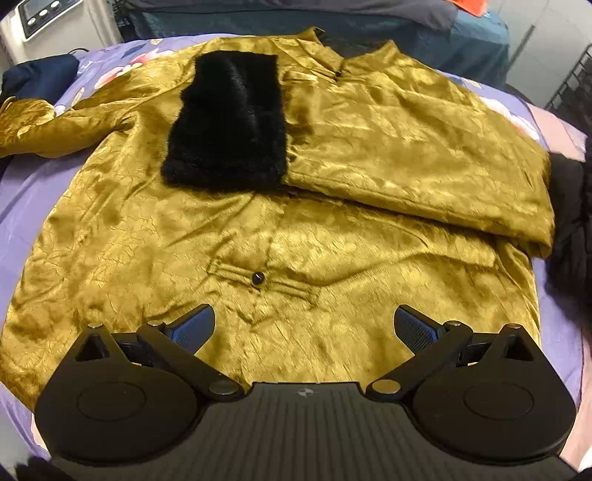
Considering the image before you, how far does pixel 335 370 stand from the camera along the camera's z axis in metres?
0.16

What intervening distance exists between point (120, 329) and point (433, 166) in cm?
29.0

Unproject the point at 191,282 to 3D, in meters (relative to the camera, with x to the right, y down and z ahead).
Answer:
(-0.080, 0.028, 0.182)

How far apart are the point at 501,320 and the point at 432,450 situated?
0.19 m

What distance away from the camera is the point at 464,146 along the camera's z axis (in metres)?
0.23

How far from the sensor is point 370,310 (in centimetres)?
17.8

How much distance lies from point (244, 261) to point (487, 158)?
0.24 m

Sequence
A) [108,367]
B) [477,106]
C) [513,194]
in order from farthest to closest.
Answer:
1. [477,106]
2. [513,194]
3. [108,367]

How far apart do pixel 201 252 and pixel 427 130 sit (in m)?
0.24

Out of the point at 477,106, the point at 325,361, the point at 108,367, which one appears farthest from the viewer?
the point at 477,106

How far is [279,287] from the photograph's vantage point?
18.8 centimetres

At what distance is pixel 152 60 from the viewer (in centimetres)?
29.1

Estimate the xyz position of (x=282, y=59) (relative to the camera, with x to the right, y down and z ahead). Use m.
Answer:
(-0.028, -0.238, 0.301)

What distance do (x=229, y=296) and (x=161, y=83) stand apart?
27.6cm

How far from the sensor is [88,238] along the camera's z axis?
0.599 ft

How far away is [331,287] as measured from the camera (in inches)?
7.37

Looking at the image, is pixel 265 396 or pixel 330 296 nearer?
pixel 265 396

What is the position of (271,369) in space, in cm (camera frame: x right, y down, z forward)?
(-2.1, 8.1, 16.3)

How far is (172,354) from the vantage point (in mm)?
69

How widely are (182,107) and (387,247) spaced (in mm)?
203

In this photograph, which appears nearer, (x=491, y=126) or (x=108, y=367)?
(x=108, y=367)

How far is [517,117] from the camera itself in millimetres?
315
